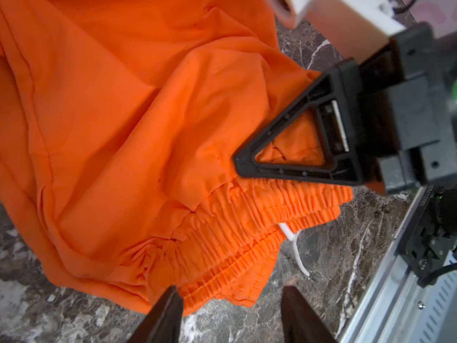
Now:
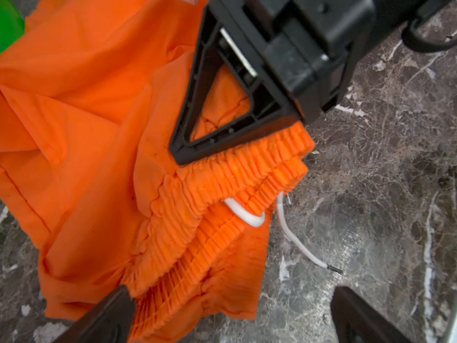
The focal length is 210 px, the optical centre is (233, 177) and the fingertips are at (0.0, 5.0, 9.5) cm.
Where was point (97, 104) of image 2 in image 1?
[98, 28]
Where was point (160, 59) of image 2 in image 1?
[193, 13]
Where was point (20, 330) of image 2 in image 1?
out of view
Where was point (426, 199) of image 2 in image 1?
[365, 224]
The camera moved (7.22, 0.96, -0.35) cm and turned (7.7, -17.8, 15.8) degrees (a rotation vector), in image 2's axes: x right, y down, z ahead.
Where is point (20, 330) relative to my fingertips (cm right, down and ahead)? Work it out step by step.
In image 1: out of view, so can't triangulate
Depth by eye: about 18.7 cm
Right of the camera: about -19.1 cm
Down from the camera: about 12.8 cm
Offset = (right, down, depth) - fingertips = (-19.1, 12.8, 18.7) - (0.0, 5.0, 9.5) = (-19.1, 7.8, 9.2) cm
Between the fingers? no
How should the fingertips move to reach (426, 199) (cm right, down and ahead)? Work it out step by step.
In image 1: (365, 224)
Lens distortion: small
Corrected for the turn = (365, 224) rotated by (-7.7, 17.8, -15.8) degrees = (507, 212)
Parallax in x = 507 - 426 = 81 px
Pixels from centre = 507 - 233 = 274 px
Depth = (focal length * move right - pixels from centre * move ahead) / parallax = (210 * 7.22 - 274 * (-0.35)) / 81 = (1516.2 - (-95.9)) / 81 = 1612.1 / 81 = 19.9 cm
Right of the camera: about 18.4 cm
Down from the camera: about 2.0 cm
Offset = (right, down, depth) - fingertips = (18.4, 2.0, 19.9) - (0.0, 5.0, 9.5) = (18.4, -3.0, 10.4) cm
Between the fingers? no
